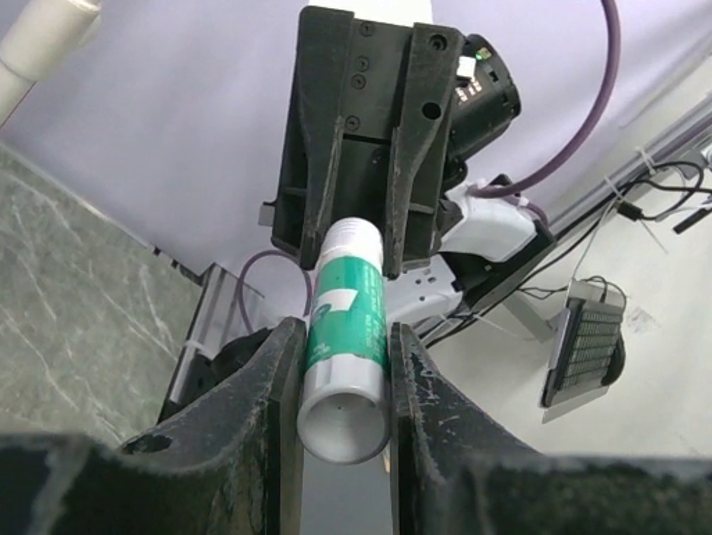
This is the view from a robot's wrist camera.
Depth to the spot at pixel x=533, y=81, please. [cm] Roughly 80.1cm.
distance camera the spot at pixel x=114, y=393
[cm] 62.0cm from the camera.
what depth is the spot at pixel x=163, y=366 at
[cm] Somewhere near 69.3cm.
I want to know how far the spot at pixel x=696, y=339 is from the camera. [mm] 1266mm from the camera.
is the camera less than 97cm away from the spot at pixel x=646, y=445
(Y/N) N
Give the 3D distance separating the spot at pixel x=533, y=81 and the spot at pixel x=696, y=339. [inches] Estimated: 31.3in.
